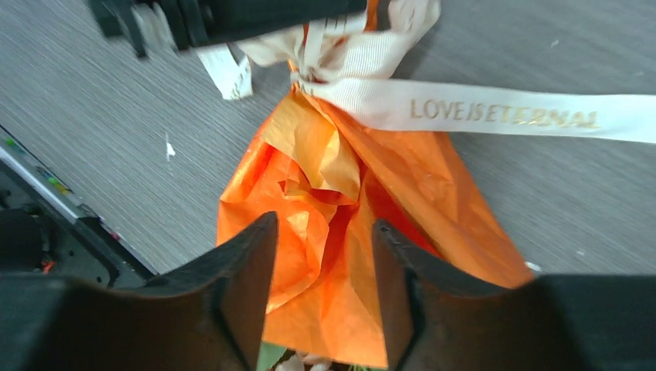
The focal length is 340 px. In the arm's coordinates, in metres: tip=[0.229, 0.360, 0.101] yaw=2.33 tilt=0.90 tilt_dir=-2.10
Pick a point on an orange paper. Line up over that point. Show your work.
Orange paper: pixel (338, 174)
Going straight down, the gripper lands at: (341, 217)
Error right in the image ≈ 0.001 m
Error up in the image ≈ 0.023 m
Image right, in the arm's axes = (cos(yaw), sin(yaw)) = (cos(2.33), sin(2.33)) = (-0.688, 0.725)
Image up, in the arm's axes = (-sin(yaw), cos(yaw)) = (-0.725, -0.688)
Move = error right × image right + error up × image up = 0.001 × (-0.688, 0.725) + 0.023 × (-0.725, -0.688) = (-0.017, -0.015) m
Goal = tip + move = (0.229, 0.360) + (-0.017, -0.015) = (0.212, 0.345) m
Length of the move = √((-0.017)² + (-0.015)²) = 0.023 m
Lined up before moving (within 0.02 m)? 0.023 ≥ 0.02, so no
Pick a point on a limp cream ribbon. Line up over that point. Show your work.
Limp cream ribbon: pixel (347, 58)
Going straight down, the gripper lands at: (341, 217)
Error right in the image ≈ 0.004 m
Error up in the image ≈ 0.081 m
Image right, in the arm's axes = (cos(yaw), sin(yaw)) = (cos(2.33), sin(2.33)) = (-0.688, 0.725)
Image up, in the arm's axes = (-sin(yaw), cos(yaw)) = (-0.725, -0.688)
Move = error right × image right + error up × image up = 0.004 × (-0.688, 0.725) + 0.081 × (-0.725, -0.688) = (-0.061, -0.053) m
Goal = tip + move = (0.229, 0.360) + (-0.061, -0.053) = (0.168, 0.307) m
Length of the move = √((-0.061)² + (-0.053)²) = 0.081 m
Lined up before moving (within 0.02 m)? 0.081 ≥ 0.02, so no
